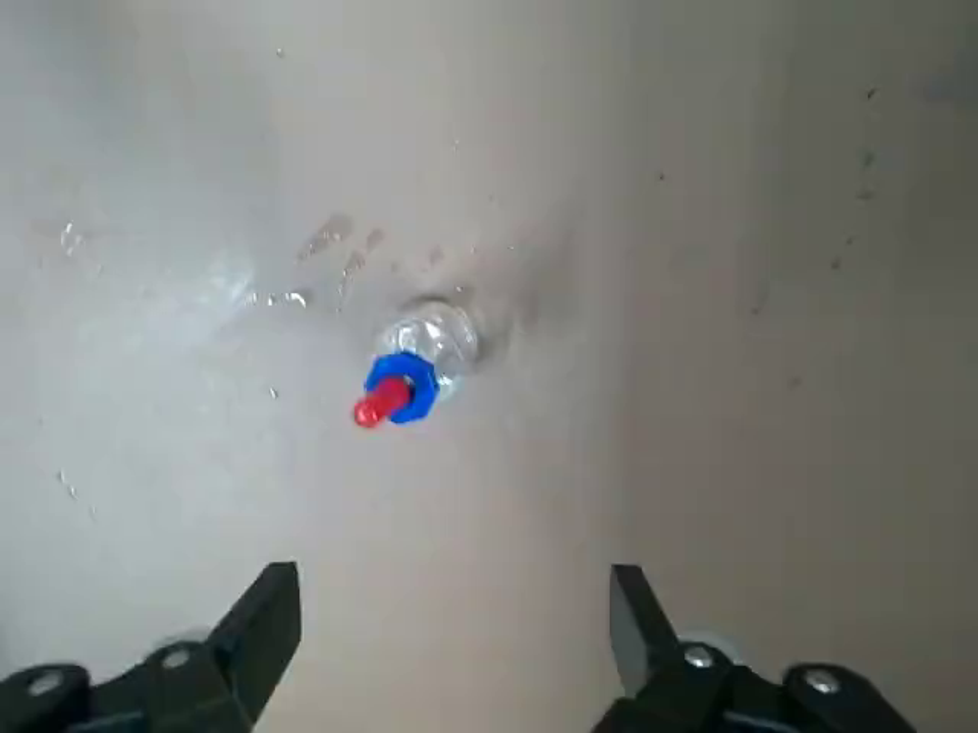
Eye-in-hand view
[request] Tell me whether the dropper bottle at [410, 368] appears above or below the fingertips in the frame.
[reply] above
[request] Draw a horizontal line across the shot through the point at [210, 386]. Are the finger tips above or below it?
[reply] below
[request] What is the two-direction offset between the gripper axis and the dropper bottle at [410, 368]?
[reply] left: 3.1 cm; up: 3.9 cm
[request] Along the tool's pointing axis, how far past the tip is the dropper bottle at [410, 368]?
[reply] 13.5 cm
